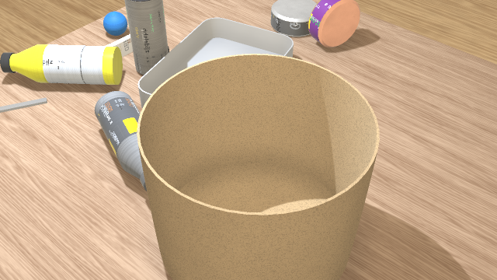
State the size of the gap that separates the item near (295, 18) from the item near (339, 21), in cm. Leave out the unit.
1.7
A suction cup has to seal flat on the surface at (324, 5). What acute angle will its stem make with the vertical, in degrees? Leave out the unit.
35
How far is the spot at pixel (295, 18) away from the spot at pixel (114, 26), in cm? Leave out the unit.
29.9
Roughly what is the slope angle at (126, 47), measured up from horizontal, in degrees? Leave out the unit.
90
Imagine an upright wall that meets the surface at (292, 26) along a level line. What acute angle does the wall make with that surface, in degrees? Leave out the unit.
1
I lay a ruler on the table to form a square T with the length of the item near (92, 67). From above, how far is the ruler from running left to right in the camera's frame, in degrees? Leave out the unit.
88
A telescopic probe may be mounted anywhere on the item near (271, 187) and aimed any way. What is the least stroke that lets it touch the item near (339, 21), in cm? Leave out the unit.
26.4
